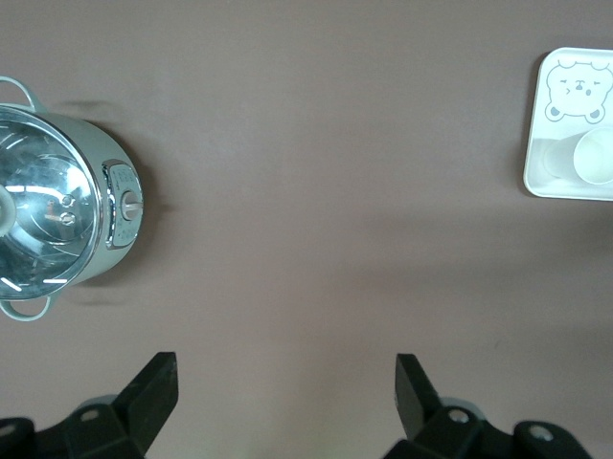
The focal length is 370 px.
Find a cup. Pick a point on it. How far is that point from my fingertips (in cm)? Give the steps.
Where the fingertips would meet: at (286, 373), depth ≈ 16.4 cm
Cup: at (581, 157), depth ≈ 49.3 cm
Ahead = object depth - fingertip depth = 49.3 - 16.4 = 32.9 cm
Right of the fingertips ≈ 37.5 cm
Down from the fingertips ≈ -16.5 cm
Straight-line distance = √(ahead² + right² + down²) = √(32.9² + 37.5² + (-16.5)²) = 52.5 cm
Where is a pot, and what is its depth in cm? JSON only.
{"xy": [71, 191], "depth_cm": 53.7}
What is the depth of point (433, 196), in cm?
58.9
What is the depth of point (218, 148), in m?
0.575
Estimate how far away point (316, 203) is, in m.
0.590
